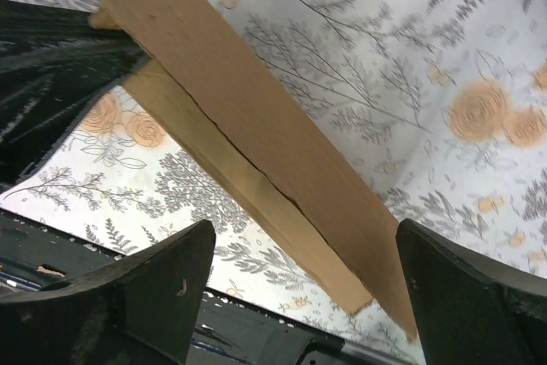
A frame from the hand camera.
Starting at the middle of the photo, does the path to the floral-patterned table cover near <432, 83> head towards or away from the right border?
towards
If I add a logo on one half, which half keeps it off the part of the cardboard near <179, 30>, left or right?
right
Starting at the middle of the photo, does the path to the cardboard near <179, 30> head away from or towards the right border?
away from
